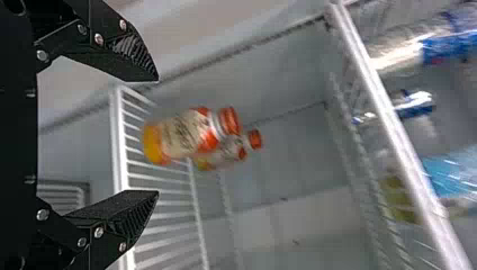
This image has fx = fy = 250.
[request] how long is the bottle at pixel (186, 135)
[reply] 5.0 in
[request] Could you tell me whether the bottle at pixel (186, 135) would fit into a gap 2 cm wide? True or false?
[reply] false
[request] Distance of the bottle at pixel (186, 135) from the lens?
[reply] 12.1 in
